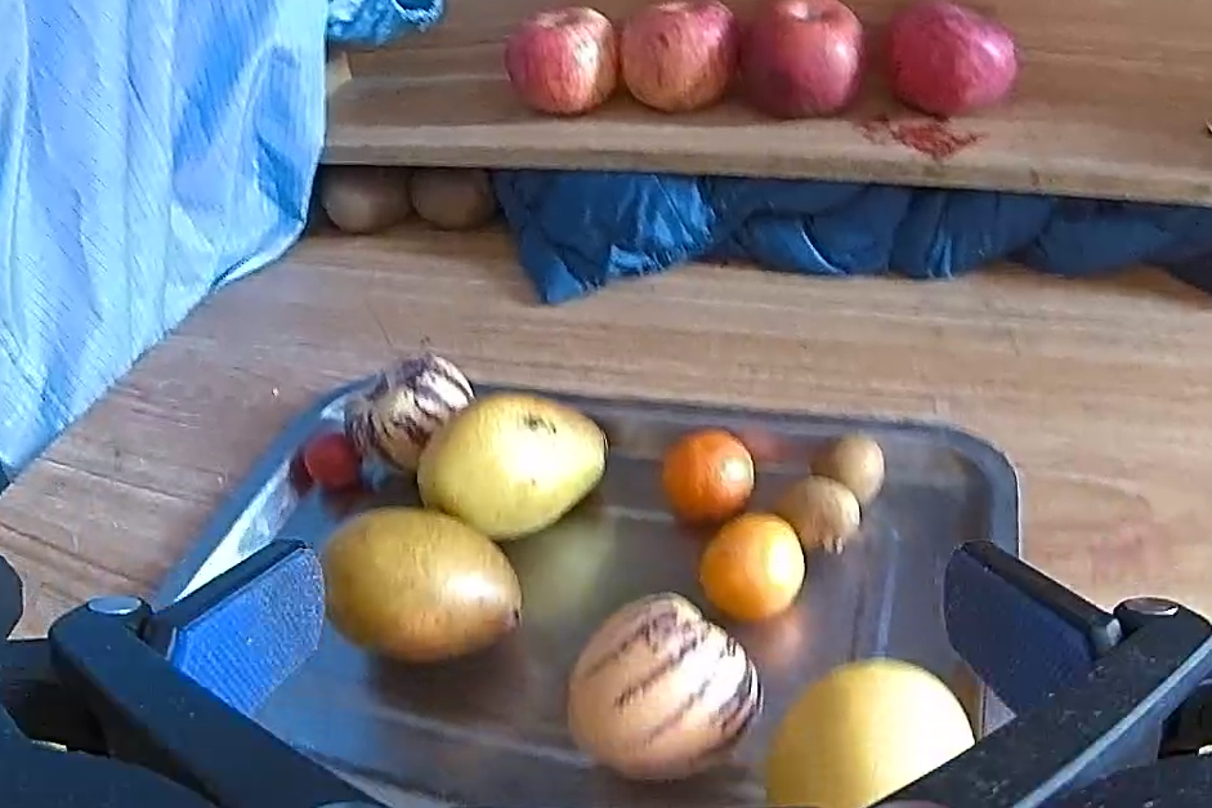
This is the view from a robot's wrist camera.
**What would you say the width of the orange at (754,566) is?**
Around 3.5 cm across.

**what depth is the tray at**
Approximately 28.4 cm.

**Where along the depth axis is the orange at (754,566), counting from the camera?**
Depth: 29.8 cm.

